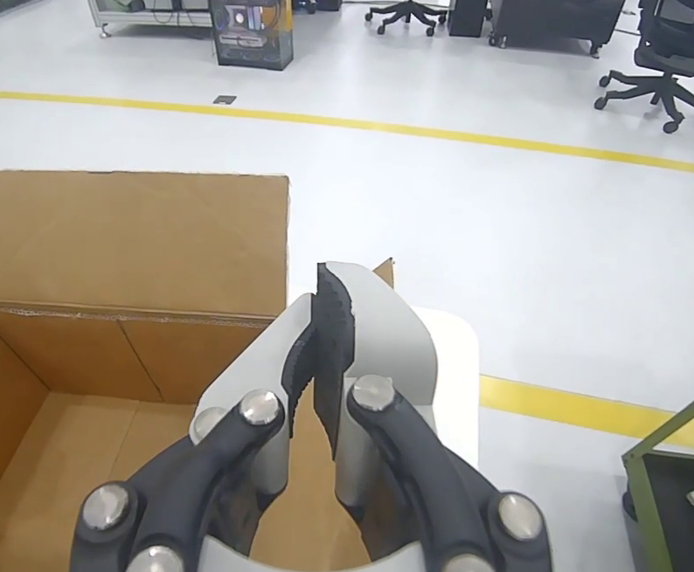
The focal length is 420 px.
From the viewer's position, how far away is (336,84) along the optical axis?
257.3 cm

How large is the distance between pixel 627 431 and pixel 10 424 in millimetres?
1307

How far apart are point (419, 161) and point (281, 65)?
1346 mm

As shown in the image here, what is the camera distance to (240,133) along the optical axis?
6.995ft

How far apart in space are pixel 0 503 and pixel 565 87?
10.486 ft

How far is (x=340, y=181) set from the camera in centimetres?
186.0

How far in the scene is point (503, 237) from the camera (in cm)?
163.8

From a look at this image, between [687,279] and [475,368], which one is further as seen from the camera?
[687,279]

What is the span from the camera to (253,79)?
2.590 meters

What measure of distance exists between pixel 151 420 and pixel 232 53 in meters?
2.846

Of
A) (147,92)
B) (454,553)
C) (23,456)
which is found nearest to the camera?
(454,553)

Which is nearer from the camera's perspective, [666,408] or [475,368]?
[475,368]

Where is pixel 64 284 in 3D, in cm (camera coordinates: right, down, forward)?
(-24.2, -0.1, 33.8)

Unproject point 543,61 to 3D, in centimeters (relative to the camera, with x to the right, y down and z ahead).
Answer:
(135.2, -155.8, 293.6)

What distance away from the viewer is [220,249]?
1.108 ft

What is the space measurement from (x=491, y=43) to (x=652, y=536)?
325.5 cm

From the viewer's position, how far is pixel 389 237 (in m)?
1.607

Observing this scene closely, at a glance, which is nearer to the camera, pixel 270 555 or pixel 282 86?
pixel 270 555

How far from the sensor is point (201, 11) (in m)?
2.866

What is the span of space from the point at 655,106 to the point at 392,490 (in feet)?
10.786

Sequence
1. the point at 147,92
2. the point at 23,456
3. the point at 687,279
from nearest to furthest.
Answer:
the point at 23,456 → the point at 687,279 → the point at 147,92

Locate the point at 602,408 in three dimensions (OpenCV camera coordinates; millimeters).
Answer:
(690, 334, 1138)

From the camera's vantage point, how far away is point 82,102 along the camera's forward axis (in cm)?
232.8
